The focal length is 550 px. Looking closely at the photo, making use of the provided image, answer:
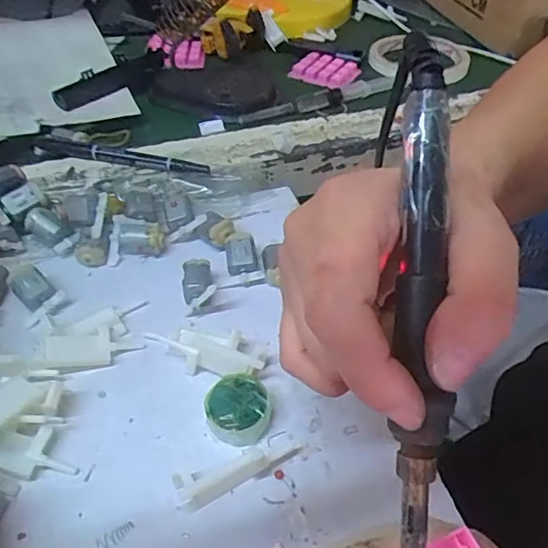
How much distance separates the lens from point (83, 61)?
0.52 metres

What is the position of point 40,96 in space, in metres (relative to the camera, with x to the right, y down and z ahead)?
(-0.196, -0.149, 0.461)

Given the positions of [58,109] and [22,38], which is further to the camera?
[22,38]

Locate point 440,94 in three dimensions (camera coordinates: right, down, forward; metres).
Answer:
(0.053, -0.057, 0.176)

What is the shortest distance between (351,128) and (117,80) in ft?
0.70

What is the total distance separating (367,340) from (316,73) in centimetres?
43.3

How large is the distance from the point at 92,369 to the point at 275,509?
4.99 inches

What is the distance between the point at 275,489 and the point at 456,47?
1.641ft

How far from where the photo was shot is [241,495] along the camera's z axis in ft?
0.86

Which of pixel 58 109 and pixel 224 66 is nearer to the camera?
pixel 58 109

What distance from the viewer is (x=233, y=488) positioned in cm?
26.4

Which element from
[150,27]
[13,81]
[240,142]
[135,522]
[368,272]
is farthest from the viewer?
[150,27]

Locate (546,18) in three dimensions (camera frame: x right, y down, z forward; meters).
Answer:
(0.270, -0.252, 0.543)

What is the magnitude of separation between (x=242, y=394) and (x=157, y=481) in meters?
0.06

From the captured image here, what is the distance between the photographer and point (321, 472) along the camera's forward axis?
26.8 centimetres

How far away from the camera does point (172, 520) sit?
0.25 meters

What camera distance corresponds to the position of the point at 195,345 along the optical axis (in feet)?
0.98

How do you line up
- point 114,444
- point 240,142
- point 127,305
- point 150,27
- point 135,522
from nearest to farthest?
point 135,522 < point 114,444 < point 127,305 < point 240,142 < point 150,27

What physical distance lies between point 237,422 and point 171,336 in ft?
0.26

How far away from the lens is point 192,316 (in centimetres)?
33.3

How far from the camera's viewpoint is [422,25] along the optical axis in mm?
636

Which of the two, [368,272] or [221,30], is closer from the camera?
[368,272]

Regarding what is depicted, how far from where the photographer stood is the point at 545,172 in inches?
11.48
